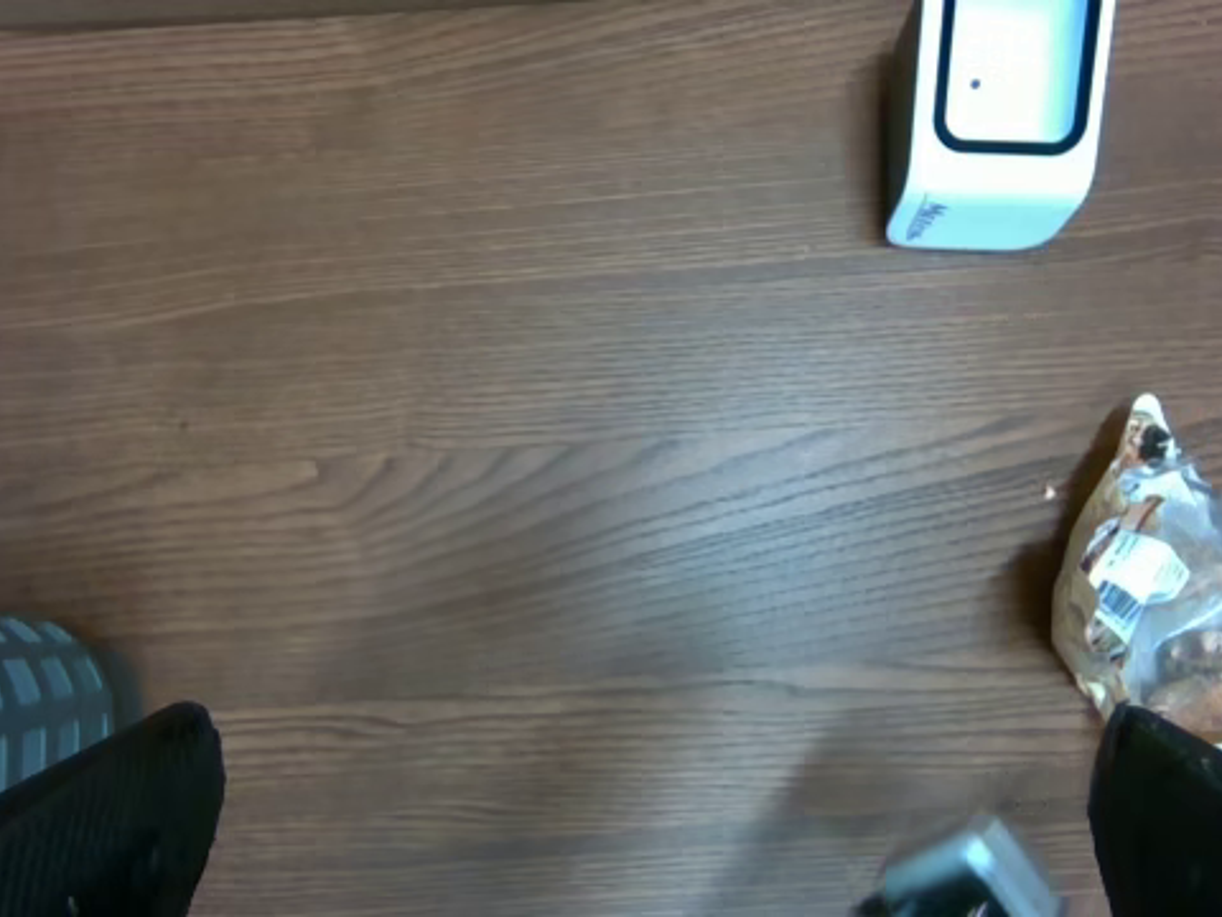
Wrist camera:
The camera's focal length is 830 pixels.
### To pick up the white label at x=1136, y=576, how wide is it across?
4 cm

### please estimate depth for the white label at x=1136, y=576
38 cm

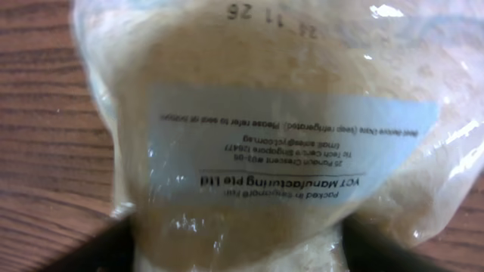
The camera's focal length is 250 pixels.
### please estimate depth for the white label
9 cm

